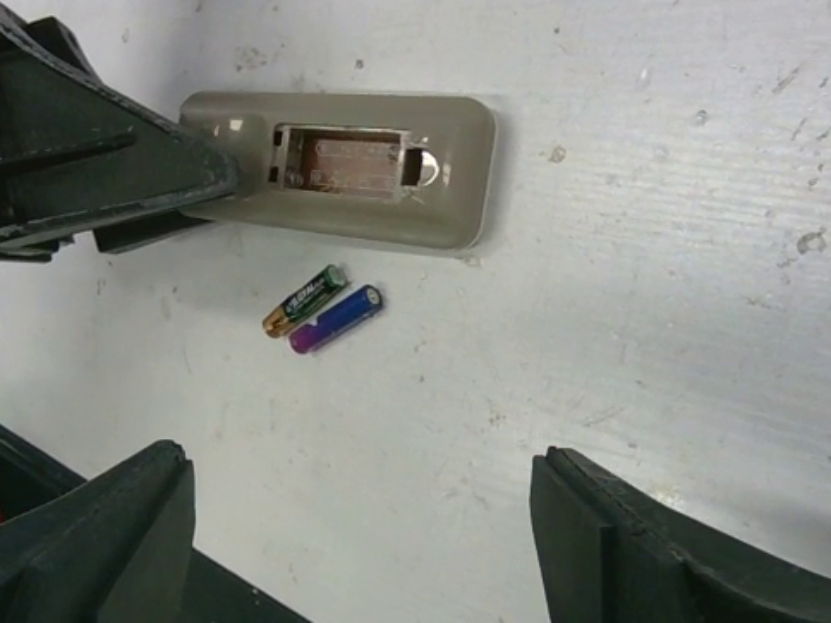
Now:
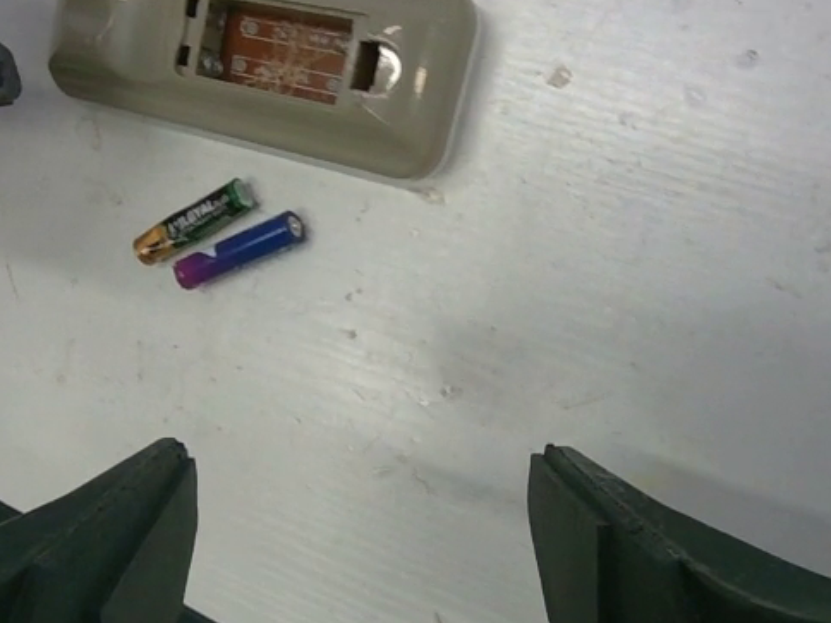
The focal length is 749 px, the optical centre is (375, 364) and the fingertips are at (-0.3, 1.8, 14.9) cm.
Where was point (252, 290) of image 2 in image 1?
[347, 351]
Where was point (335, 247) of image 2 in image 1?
[404, 310]
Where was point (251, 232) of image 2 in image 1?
[342, 304]
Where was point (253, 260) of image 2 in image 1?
[345, 326]
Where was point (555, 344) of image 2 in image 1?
[575, 371]
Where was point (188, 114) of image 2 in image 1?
[291, 219]
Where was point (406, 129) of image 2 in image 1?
[442, 209]
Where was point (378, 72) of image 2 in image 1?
[422, 171]
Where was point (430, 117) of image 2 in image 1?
[459, 198]
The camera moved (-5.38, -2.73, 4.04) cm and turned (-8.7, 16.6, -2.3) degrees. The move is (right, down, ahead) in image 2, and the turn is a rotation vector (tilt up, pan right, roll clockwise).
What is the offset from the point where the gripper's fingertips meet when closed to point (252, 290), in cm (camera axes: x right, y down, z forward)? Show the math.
In image 1: (347, 351)
Lens distortion: small
Without the rotation = (347, 351) rotated by (8.7, -16.6, 2.3) degrees = (121, 225)
Parallax in x = 121 - 252 = -131 px
Pixels from centre = 121 - 375 = -254 px
Depth = (focal length · move right - pixels from centre · move ahead) / parallax = (749 · (-5.38) - (-254) · 4.04) / (-131) = (-4029.62 - (-1026.16)) / (-131) = -3003.46 / (-131) = 22.9 cm
Right of the camera = (x - centre x) · depth / focal length = (252 - 375) · 22.9 / 749 = -3.8 cm
Down from the camera = (y - centre y) · depth / focal length = (290 - 364) · 22.9 / 749 = -2.3 cm
Offset = (right, down, depth) - fingertips = (-3.8, -2.3, 22.9) - (-0.3, 1.8, 14.9) = (-3.5, -4.1, 8.0) cm
If I closed now, would that point be between the fingertips? no
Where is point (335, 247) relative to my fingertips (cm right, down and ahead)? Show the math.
In image 1: (404, 310)
Lens distortion: small
Without the rotation = (404, 310) rotated by (8.7, -16.6, 2.3) degrees = (185, 186)
Parallax in x = 185 - 335 = -150 px
Pixels from centre = 185 - 375 = -190 px
Depth = (focal length · move right - pixels from centre · move ahead) / parallax = (749 · (-5.38) - (-190) · 4.04) / (-150) = (-4029.62 - (-767.6)) / (-150) = -3262.02 / (-150) = 21.7 cm
Right of the camera = (x - centre x) · depth / focal length = (335 - 375) · 21.7 / 749 = -1.2 cm
Down from the camera = (y - centre y) · depth / focal length = (247 - 364) · 21.7 / 749 = -3.4 cm
Offset = (right, down, depth) - fingertips = (-1.2, -3.4, 21.7) - (-0.3, 1.8, 14.9) = (-0.9, -5.2, 6.8) cm
If I closed now, would that point be between the fingertips? no
